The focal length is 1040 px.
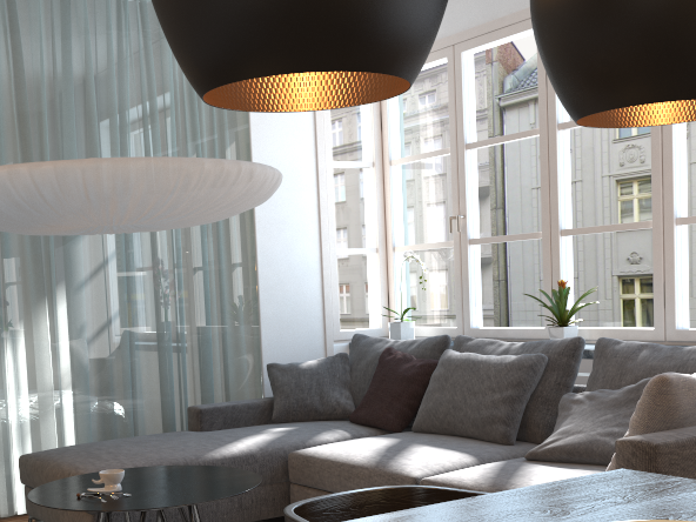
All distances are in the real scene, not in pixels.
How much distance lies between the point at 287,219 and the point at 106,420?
1.62 m

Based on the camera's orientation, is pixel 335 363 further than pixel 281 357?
No

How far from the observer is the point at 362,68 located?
128cm

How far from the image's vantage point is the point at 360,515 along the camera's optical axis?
2430 mm

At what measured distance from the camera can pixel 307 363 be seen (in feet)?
18.9

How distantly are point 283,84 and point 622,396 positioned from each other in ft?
9.54

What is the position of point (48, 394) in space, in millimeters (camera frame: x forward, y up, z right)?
(5320, -693, -1570)

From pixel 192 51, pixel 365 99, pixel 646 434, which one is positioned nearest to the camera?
pixel 192 51

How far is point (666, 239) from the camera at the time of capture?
4933 millimetres

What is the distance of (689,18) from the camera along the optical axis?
5.30ft

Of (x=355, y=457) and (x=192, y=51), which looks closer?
(x=192, y=51)

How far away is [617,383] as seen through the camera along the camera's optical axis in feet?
14.0

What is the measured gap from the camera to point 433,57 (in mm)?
6242

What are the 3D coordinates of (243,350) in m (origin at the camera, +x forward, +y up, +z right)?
(6.01, -0.52, -0.60)

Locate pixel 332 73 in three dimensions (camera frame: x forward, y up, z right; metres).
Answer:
(1.56, 0.27, -0.03)

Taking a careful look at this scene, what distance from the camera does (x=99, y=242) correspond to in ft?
18.2

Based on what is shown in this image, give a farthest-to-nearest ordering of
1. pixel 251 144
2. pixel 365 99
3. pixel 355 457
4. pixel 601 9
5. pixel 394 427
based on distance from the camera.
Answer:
pixel 251 144 > pixel 394 427 > pixel 355 457 > pixel 601 9 > pixel 365 99

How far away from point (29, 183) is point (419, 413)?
2.22m

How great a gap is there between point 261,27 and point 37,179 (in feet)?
8.54

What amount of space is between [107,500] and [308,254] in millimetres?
3056

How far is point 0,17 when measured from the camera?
530cm

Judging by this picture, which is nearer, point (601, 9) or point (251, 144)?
point (601, 9)

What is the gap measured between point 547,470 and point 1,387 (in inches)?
112
